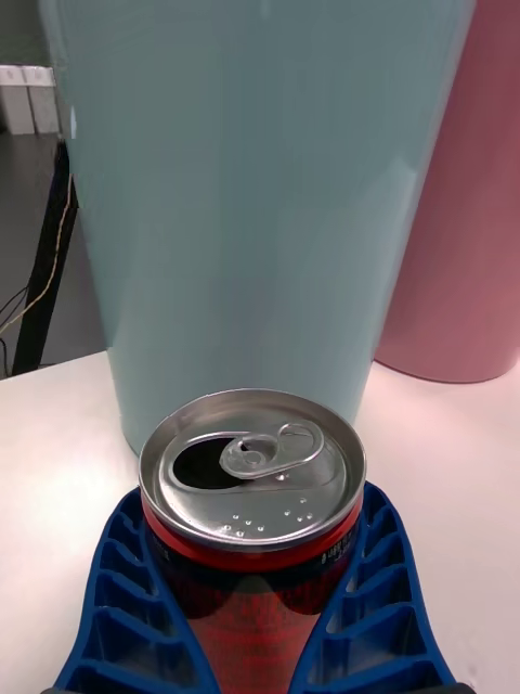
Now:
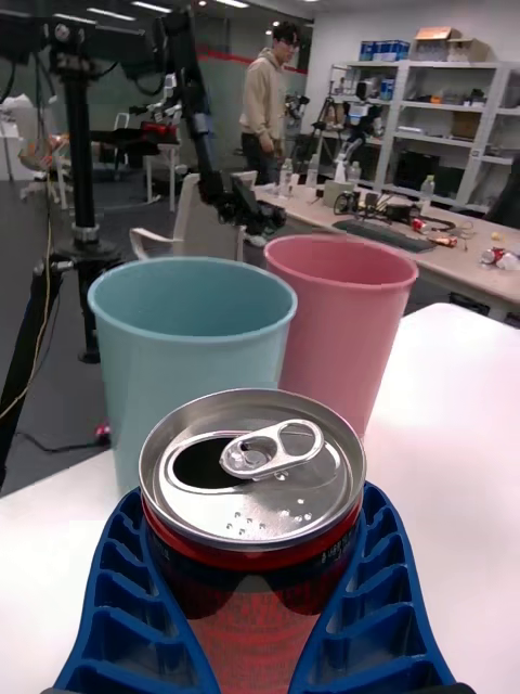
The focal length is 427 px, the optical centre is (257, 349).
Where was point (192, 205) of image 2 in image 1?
hidden
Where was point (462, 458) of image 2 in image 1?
out of view
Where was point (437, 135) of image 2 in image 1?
out of view
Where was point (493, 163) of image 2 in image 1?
out of view
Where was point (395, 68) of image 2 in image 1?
out of view
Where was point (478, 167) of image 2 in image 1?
out of view
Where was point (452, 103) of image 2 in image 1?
out of view
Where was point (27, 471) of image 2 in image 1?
hidden
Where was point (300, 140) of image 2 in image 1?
hidden
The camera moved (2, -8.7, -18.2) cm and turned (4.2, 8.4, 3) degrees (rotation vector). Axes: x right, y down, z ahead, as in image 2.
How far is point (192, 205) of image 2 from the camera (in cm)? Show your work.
In image 1: hidden, so can't triangulate
Estimated depth: about 182.6 cm
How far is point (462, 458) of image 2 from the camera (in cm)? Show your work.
In image 1: out of view, so can't triangulate
Estimated depth: about 52.7 cm
